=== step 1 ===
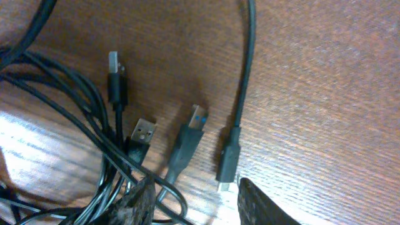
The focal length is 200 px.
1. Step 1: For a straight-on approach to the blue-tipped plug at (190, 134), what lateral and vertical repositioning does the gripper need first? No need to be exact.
Left by 4 millimetres, up by 9 millimetres
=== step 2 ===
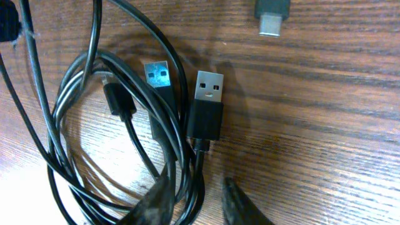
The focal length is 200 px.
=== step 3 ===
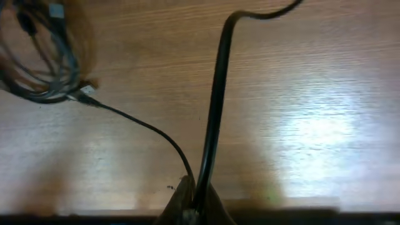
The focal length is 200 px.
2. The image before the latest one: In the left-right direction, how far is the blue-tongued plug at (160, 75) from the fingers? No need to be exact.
Left by 18 millimetres
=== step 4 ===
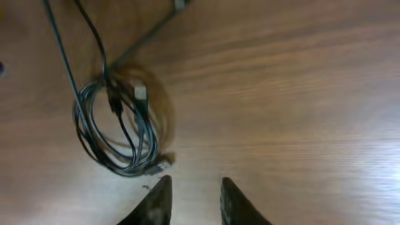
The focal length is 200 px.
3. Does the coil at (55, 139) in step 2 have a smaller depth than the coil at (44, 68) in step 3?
Yes
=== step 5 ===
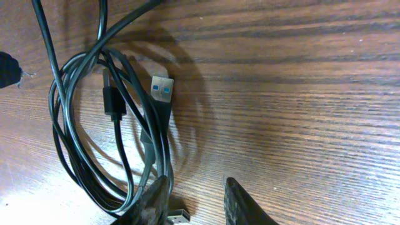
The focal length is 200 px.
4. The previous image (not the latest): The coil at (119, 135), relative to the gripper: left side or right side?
Left
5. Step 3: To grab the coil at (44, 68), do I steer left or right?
Left
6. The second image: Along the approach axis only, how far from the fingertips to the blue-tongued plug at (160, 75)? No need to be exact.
22 millimetres
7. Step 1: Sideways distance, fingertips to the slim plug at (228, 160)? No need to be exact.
Right by 19 millimetres
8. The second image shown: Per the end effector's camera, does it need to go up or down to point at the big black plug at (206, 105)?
Up
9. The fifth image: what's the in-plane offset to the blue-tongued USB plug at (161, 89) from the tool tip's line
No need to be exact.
Left by 21 millimetres, up by 35 millimetres
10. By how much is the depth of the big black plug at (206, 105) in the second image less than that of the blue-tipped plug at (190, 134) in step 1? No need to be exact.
31 millimetres
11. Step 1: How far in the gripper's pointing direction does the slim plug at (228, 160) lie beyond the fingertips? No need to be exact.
30 millimetres
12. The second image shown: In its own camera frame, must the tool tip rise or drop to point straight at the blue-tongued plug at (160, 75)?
Up
